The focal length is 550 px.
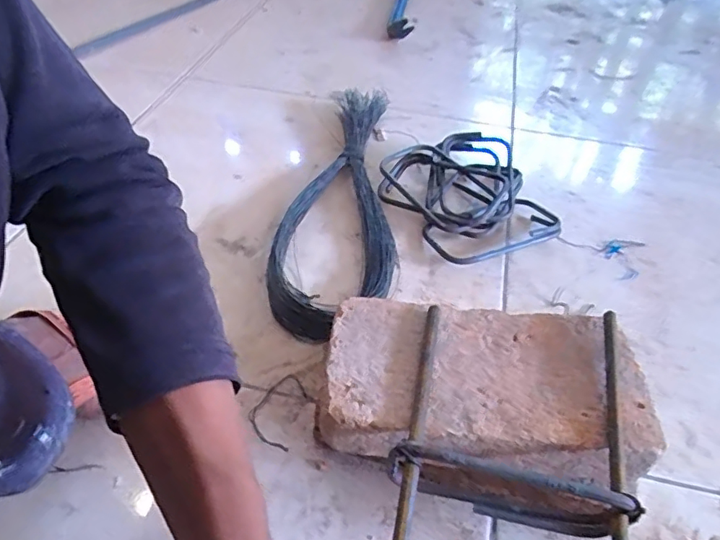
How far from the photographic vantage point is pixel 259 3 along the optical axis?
3.325 ft

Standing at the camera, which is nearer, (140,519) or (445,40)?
(140,519)

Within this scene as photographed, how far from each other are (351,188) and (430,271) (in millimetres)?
146

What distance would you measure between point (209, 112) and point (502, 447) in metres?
0.596

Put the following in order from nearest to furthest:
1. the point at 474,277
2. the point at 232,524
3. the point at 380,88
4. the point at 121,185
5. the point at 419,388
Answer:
1. the point at 232,524
2. the point at 121,185
3. the point at 419,388
4. the point at 474,277
5. the point at 380,88

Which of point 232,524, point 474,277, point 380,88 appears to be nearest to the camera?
point 232,524

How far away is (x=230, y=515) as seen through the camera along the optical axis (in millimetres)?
207

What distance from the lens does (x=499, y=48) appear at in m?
0.939

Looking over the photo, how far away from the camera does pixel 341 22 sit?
0.980m

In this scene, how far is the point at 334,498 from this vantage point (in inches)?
15.39

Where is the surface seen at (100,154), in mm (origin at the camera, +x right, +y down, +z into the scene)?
(-116, -52, 245)

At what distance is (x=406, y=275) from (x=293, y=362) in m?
0.152

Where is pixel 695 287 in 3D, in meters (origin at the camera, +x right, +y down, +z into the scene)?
(0.346, 0.018, 0.568)

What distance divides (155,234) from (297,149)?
1.502 feet

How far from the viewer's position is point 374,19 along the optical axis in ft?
3.228

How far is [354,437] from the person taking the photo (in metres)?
0.343

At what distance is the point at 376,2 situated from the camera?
1.041 meters

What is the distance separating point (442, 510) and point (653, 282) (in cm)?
34.1

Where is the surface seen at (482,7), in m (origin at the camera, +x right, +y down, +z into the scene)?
(0.229, -0.493, 1.033)

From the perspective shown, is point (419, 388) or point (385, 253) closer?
point (419, 388)

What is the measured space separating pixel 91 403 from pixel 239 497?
238 millimetres

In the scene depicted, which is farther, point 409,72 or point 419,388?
point 409,72

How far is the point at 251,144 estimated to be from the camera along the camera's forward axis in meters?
0.713
